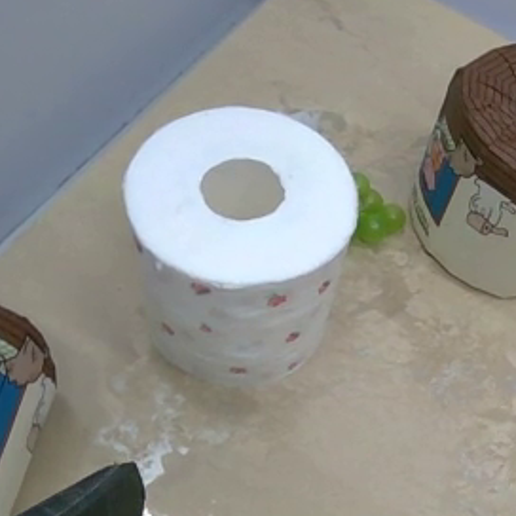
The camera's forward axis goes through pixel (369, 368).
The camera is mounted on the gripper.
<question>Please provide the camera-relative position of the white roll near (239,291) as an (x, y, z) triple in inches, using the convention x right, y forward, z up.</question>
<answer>(-2.3, 13.1, 1.4)</answer>
